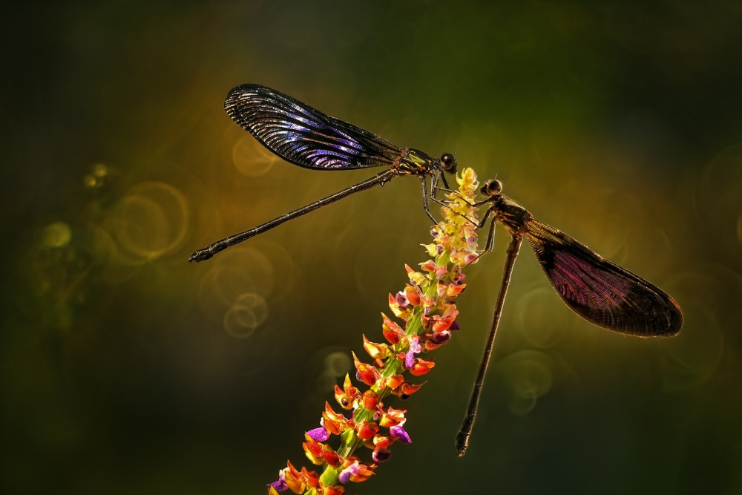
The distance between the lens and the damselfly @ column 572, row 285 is 0.146 m.
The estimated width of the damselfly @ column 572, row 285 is 0.034 m.
